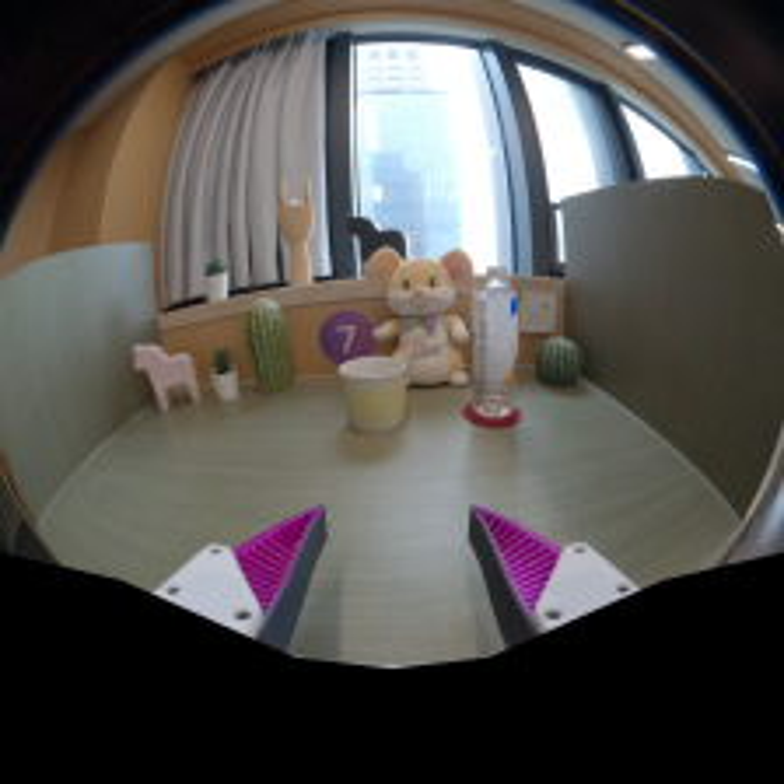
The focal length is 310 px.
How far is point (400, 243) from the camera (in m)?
0.610
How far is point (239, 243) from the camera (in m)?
0.769
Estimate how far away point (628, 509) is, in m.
0.227
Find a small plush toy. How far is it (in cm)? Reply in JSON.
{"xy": [418, 288], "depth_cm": 49.3}
